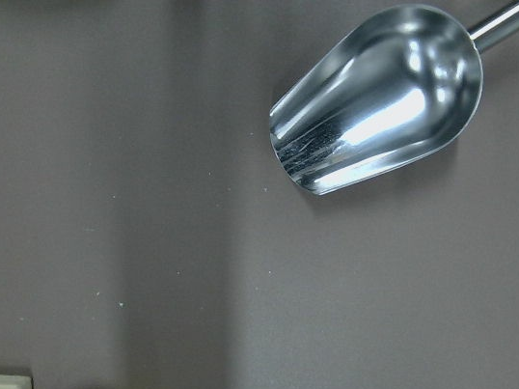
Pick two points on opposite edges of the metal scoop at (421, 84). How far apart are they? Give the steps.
Real span ≈ 9.8 cm
Opposite edges: (362, 23), (463, 128)
Apparent span = √((463 - 362)² + (128 - 23)²) = 146 px
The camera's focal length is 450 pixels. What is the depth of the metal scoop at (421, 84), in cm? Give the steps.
Distance from the camera = focal length × real span / apparent span = 450 × 9.8 / 146 = 30.2 cm
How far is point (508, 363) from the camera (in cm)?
34.9
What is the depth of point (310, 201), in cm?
34.0
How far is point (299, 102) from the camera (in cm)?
31.4
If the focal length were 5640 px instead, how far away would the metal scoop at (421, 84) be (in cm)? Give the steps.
Distance from the camera = focal length × real span / apparent span = 5640 × 9.8 / 146 = 378.6 cm
